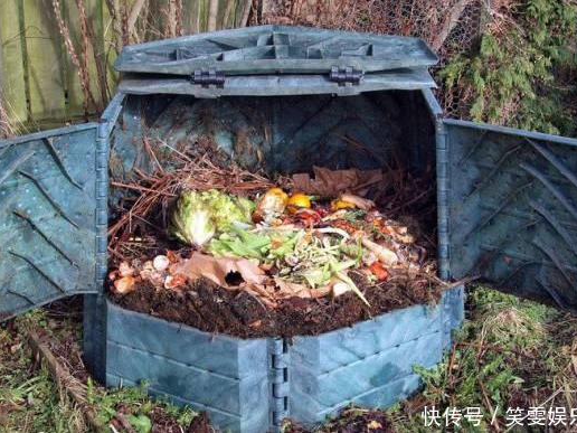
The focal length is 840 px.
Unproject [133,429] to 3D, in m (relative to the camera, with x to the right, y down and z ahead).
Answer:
(-0.73, 1.00, 3.96)

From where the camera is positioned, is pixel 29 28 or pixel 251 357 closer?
pixel 251 357

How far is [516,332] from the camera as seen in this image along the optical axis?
185 inches

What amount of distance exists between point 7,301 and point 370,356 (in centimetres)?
174

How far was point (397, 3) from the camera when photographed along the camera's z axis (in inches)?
255

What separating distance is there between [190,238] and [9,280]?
3.32 ft

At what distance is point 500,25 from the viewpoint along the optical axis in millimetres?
6332

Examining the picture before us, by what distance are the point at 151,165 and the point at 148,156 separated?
70 millimetres

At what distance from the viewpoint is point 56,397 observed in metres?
4.30

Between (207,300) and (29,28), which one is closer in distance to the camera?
(207,300)

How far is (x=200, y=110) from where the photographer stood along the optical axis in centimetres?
519

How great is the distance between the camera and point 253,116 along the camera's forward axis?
5.36 metres

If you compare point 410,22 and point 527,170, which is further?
point 410,22

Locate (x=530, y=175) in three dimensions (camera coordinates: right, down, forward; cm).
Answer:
(112, -19, 389)

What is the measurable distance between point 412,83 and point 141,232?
5.74 ft

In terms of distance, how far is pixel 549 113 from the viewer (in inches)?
267

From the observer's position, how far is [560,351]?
14.9 feet

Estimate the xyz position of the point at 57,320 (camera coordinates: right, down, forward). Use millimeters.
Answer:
(-1362, 613, 4951)

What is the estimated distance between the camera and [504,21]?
639 cm

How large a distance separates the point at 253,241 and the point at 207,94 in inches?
31.8

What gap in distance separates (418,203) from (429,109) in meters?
0.75
